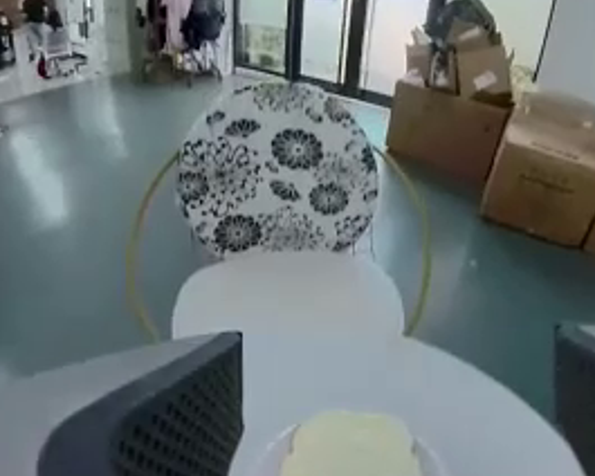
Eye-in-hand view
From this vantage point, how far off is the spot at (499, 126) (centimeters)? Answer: 169.8 centimeters.
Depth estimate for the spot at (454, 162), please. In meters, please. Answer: Maybe 2.012 meters.
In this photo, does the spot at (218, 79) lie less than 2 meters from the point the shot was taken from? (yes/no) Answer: no
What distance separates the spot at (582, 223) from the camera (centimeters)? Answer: That's 130.7 centimeters.
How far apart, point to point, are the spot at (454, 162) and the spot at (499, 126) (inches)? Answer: They're about 15.6 inches apart.
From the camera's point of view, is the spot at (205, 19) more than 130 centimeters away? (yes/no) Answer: yes
